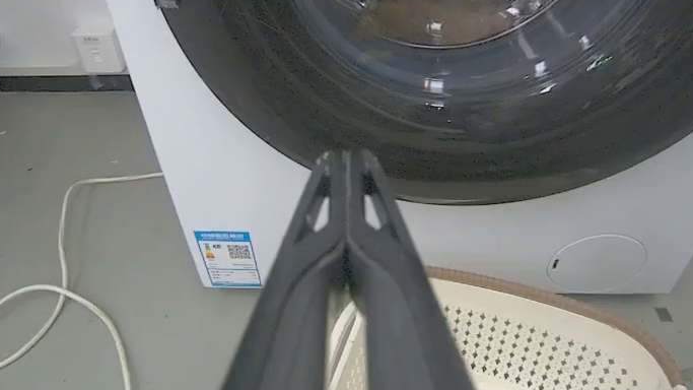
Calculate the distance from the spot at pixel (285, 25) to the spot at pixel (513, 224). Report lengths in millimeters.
About 343 mm.
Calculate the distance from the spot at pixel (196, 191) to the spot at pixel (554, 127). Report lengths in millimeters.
About 384 mm.
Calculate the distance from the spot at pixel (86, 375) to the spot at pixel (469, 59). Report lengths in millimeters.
About 601 mm.
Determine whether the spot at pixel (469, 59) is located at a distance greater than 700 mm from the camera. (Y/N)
N.
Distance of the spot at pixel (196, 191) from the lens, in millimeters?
About 569 mm.
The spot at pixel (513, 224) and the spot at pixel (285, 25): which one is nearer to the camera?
The spot at pixel (285, 25).
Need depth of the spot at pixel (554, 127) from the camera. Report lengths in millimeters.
About 426 mm.
